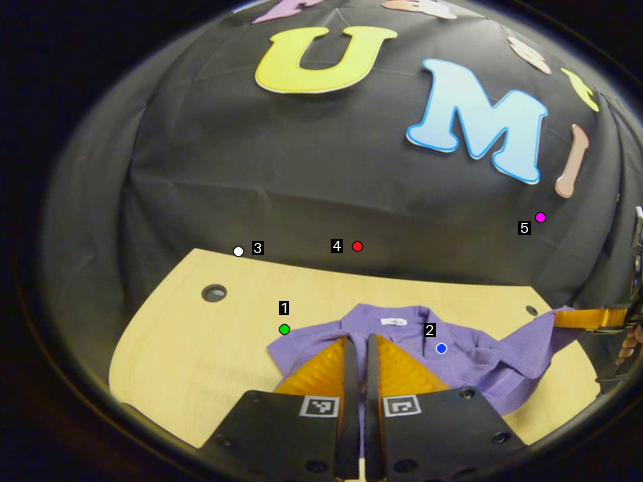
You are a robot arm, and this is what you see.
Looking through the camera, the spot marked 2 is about 31.1 cm away.
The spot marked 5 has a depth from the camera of 39.1 cm.
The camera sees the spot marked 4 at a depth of 53.2 cm.
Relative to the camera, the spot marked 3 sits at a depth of 60.7 cm.
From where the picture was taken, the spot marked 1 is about 36.0 cm away.
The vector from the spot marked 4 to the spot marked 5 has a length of 59.2 cm.
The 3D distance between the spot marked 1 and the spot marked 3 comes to 33.9 cm.
